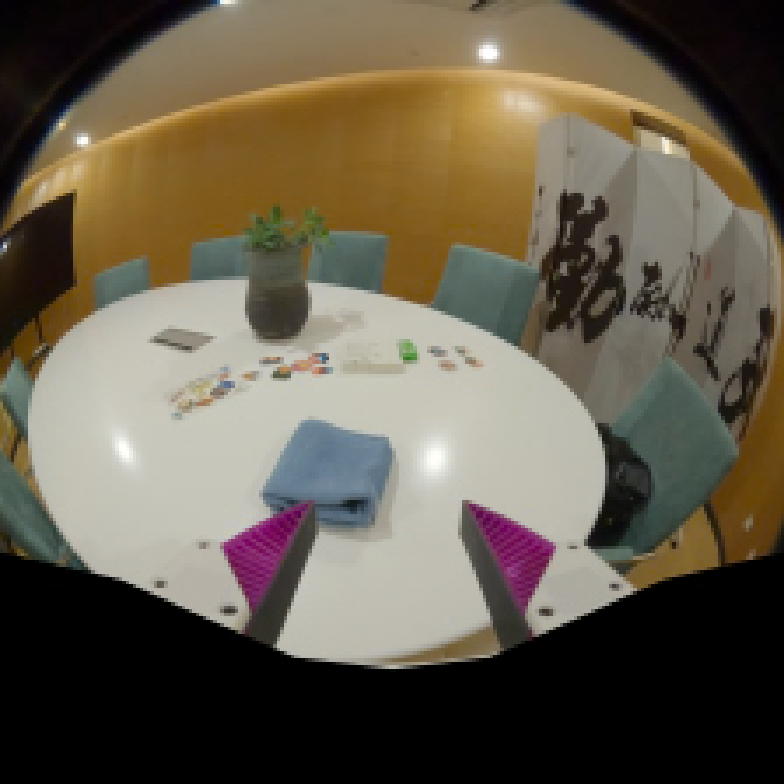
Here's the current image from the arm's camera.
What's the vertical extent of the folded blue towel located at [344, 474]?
about 6.4 centimeters
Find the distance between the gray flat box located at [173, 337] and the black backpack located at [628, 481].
about 147.8 centimeters
